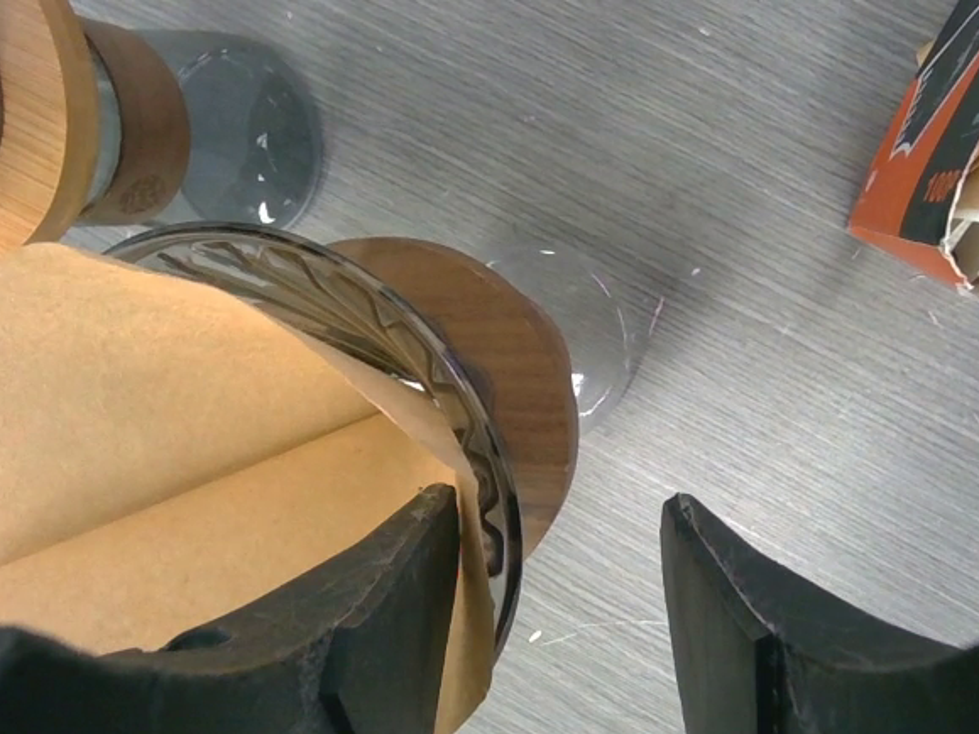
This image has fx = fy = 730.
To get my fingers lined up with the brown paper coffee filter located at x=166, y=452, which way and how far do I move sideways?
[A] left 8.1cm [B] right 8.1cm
A
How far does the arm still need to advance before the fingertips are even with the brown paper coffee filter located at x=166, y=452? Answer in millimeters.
9mm
